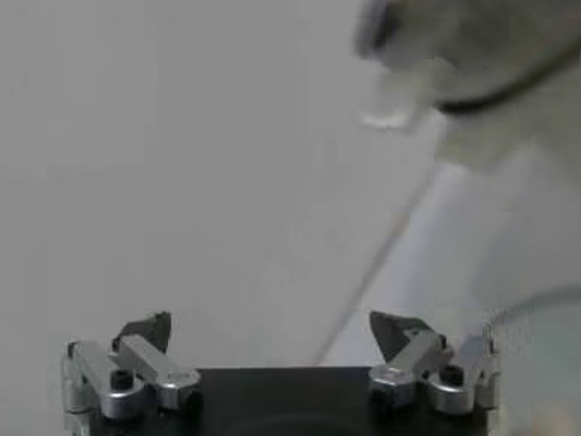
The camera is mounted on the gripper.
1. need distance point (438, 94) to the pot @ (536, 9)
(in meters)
0.066 m
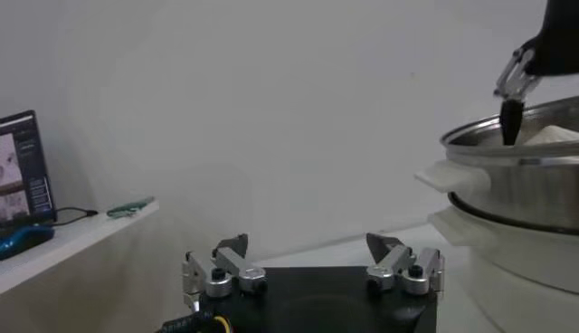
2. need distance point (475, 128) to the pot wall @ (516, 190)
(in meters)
0.195 m
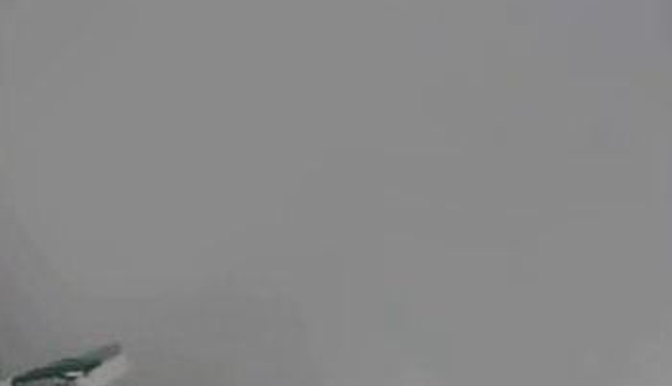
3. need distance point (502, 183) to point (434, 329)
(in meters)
0.162 m
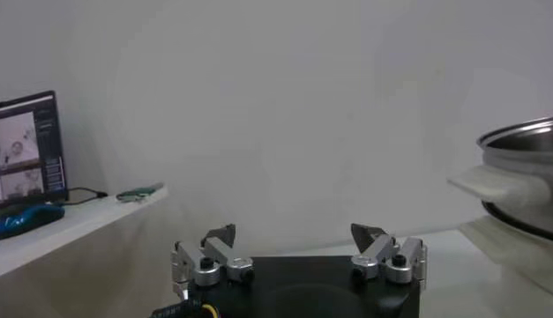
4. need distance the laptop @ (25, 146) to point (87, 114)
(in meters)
0.150 m
